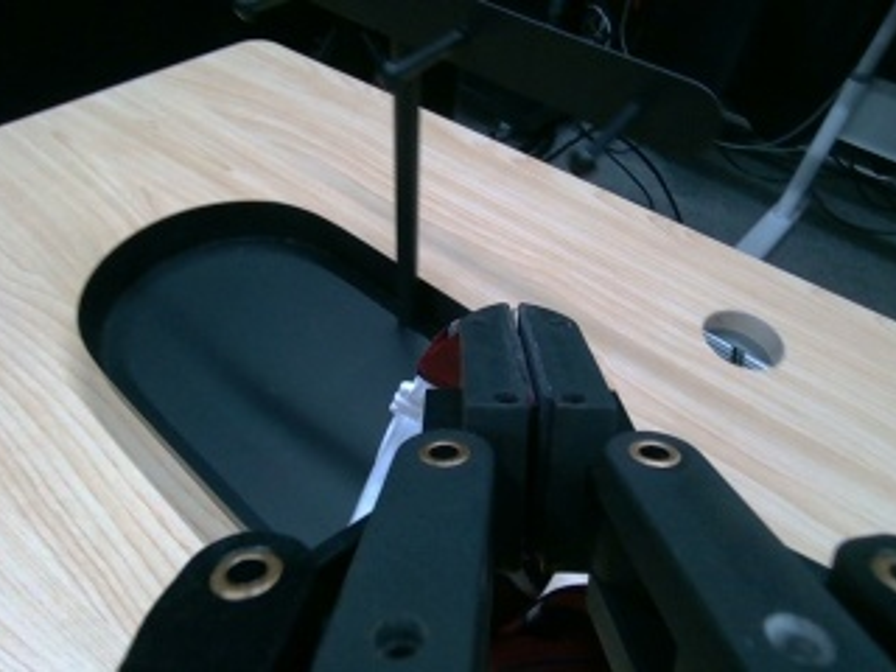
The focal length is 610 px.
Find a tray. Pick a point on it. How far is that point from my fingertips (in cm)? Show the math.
Where the fingertips would meet: at (511, 371), depth ≈ 11.2 cm
Tray: at (222, 337), depth ≈ 34.6 cm
Forward = object depth - fingertip depth = 34.6 - 11.2 = 23.4 cm
Right of the fingertips ≈ -14.6 cm
Down from the fingertips ≈ -0.5 cm
Total distance = √(forward² + right² + down²) = √(23.4² + (-14.6)² + (-0.5)²) = 27.6 cm
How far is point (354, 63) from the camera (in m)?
1.518
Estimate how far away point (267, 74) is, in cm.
57.6
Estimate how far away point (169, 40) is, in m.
0.804
